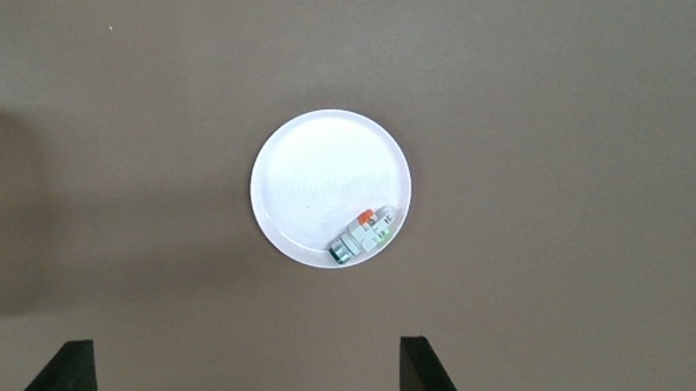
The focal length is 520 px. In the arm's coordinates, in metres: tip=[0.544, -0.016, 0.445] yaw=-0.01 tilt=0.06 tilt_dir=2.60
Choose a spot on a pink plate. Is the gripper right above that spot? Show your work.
Pink plate: at (313, 172)
Going straight down, the gripper lands at: (290, 178)
Offset right in the image ~ 0.027 m
Offset up in the image ~ 0.006 m
Image right, in the arm's axes = (cos(yaw), sin(yaw)) = (cos(-0.01), sin(-0.01)) = (1.000, -0.010)
Image up, in the arm's axes = (-sin(yaw), cos(yaw)) = (0.010, 1.000)
Move = offset right * image right + offset up * image up = 0.027 * (1.000, -0.010) + 0.006 * (0.010, 1.000) = (0.027, 0.006) m
New position = tip + move = (0.544, -0.016) + (0.027, 0.006) = (0.571, -0.010) m
Distance to move = sqrt(0.027**2 + 0.006**2) = 0.028 m
Lined up (within 0.02 m)? 0.028 >= 0.02, so no
